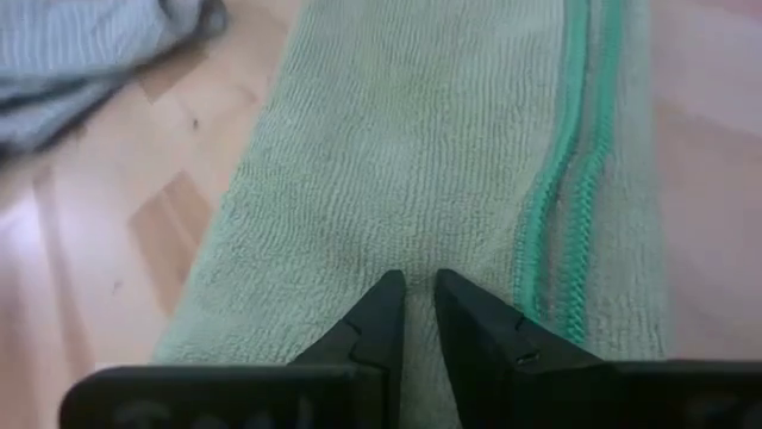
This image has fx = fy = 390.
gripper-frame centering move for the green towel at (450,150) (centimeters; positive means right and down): (1.4, -3.0)
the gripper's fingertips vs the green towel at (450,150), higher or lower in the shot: lower
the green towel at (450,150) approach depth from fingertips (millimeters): 38
